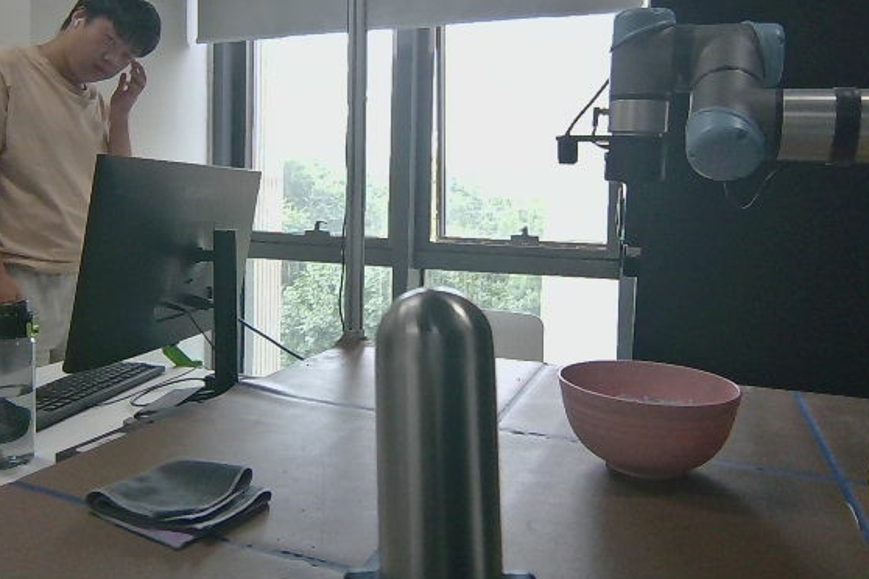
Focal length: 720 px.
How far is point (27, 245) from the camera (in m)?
1.888
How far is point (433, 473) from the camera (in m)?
0.121
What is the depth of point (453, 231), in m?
2.912
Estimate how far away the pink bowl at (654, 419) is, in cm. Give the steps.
Actual span: about 16.7 cm
Edges: (566, 410), (730, 428)
Span in pixels = sqrt((730 - 566)^2 + (428 - 410)^2) = 165 px
Depth = focal length * actual span / span in pixels = 720 * 16.7 / 165 = 72.9 cm
